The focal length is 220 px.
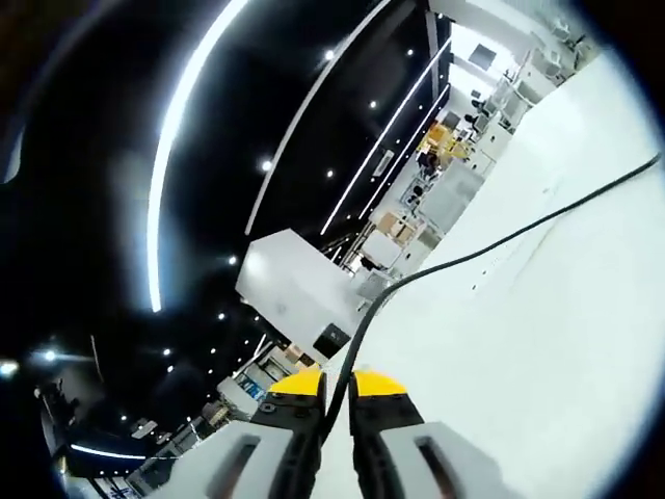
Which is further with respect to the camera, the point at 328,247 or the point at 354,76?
the point at 328,247

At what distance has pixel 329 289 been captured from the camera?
3.108 m

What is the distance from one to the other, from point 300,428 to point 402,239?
3.050 meters

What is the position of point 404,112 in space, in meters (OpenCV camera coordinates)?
(1.650, -3.630, 4.155)

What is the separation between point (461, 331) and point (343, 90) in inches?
146.03

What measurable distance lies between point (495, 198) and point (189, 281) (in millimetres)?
3489

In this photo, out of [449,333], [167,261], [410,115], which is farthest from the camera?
[410,115]

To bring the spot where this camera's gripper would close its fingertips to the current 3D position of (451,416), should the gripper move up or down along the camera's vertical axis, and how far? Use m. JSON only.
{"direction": "down", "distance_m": 0.114}

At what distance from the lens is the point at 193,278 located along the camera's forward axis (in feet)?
9.121

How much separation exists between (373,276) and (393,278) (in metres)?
0.224

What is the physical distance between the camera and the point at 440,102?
4220 mm

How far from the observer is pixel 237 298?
4.020 metres

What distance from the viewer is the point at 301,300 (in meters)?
2.939

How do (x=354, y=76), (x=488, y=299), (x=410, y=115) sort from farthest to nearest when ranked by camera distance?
(x=410, y=115)
(x=354, y=76)
(x=488, y=299)

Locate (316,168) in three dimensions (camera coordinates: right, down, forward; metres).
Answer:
(-0.352, -1.723, 3.699)

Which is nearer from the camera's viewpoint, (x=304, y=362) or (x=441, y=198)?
(x=441, y=198)

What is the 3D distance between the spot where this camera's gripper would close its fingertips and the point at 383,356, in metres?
0.469

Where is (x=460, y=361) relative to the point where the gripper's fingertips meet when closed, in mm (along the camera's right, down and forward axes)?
(157, 76, 113)

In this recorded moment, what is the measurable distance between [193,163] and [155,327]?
258.1 cm

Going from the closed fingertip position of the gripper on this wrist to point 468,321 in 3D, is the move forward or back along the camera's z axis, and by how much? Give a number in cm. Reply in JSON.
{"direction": "forward", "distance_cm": 16.5}

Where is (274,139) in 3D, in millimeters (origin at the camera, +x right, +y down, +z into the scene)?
(-806, -1643, 2486)

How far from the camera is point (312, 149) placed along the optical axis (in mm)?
3222

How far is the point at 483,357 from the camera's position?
203 millimetres

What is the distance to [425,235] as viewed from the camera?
86.89 inches

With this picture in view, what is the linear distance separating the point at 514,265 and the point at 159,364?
474.8cm

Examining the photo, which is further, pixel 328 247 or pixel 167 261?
pixel 328 247

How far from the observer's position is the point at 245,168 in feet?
8.069
